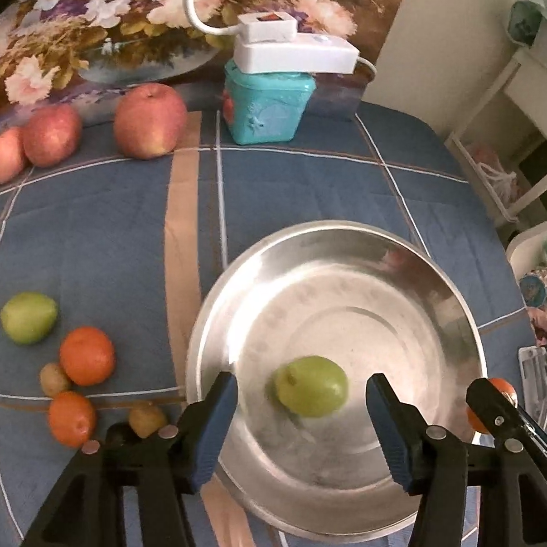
<question>To put the teal box at column 265, row 103 where the steel bowl at column 444, row 284 is, should it go right or left in the photo?</question>
<answer>right</answer>
<question>Does the green fruit at column 311, row 385 have a width larger than 8 cm? Return a boolean.</question>
<answer>false</answer>
<question>To place the teal box at column 265, row 103 at the green fruit at column 311, row 385, would a person move it down or up in the picture?</question>
<answer>down</answer>
<question>Which side is the green fruit at column 311, row 385 on compared to the steel bowl at column 444, row 284 in the image, right or left?</question>
<answer>left</answer>
<question>is the steel bowl at column 444, row 284 down or up from the green fruit at column 311, row 385 in the photo? one word answer</question>
<answer>up</answer>
